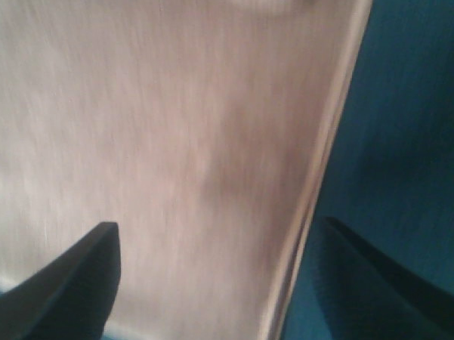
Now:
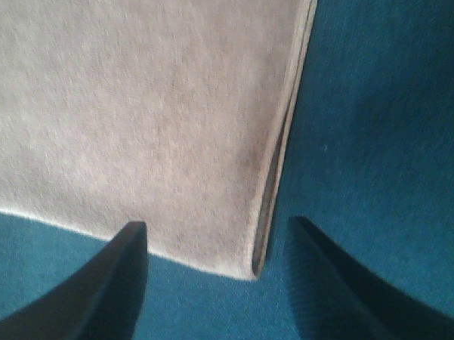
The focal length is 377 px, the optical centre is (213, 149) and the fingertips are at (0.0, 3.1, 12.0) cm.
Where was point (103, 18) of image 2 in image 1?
[120, 94]
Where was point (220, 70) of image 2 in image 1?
[238, 160]
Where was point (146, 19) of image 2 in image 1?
[164, 100]
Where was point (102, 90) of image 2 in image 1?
[111, 164]
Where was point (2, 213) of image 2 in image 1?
out of view
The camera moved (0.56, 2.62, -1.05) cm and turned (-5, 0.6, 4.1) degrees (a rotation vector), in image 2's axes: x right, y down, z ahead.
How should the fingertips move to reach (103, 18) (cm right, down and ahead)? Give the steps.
Match in image 1: (120, 94)
Lens distortion: small
Corrected for the turn = (120, 94) rotated by (5, -0.6, -4.1) degrees = (109, 67)
Parallax in y = 67 - 18 = 49 px
Pixels from centre = 67 - 149 = -82 px
Depth = (focal length · move down - pixels from centre · move ahead) / parallax = (377 · 2.62 - (-82) · (-1.05)) / 49 = (987.74 - 86.1) / 49 = 901.64 / 49 = 18.4 cm
Right of the camera = (x - centre x) · depth / focal length = (103 - 213) · 18.4 / 377 = -5.4 cm
Down from the camera = (y - centre y) · depth / focal length = (18 - 149) · 18.4 / 377 = -6.4 cm
From the fingertips = (right, down, depth) - fingertips = (-5.4, -6.4, 18.4) - (0.0, 3.1, 12.0) = (-5.4, -9.5, 6.4) cm
Between the fingers? no
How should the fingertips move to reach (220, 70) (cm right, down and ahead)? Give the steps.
Match in image 1: (238, 160)
Lens distortion: small
Corrected for the turn = (238, 160) rotated by (5, -0.6, -4.1) degrees = (234, 125)
Parallax in y = 125 - 70 = 55 px
Pixels from centre = 125 - 149 = -24 px
Depth = (focal length · move down - pixels from centre · move ahead) / parallax = (377 · 2.62 - (-24) · (-1.05)) / 55 = (987.74 - 25.2) / 55 = 962.54 / 55 = 17.5 cm
Right of the camera = (x - centre x) · depth / focal length = (220 - 213) · 17.5 / 377 = 0.3 cm
Down from the camera = (y - centre y) · depth / focal length = (70 - 149) · 17.5 / 377 = -3.7 cm
From the fingertips = (right, down, depth) - fingertips = (0.3, -3.7, 17.5) - (0.0, 3.1, 12.0) = (0.3, -6.8, 5.5) cm
Between the fingers? no
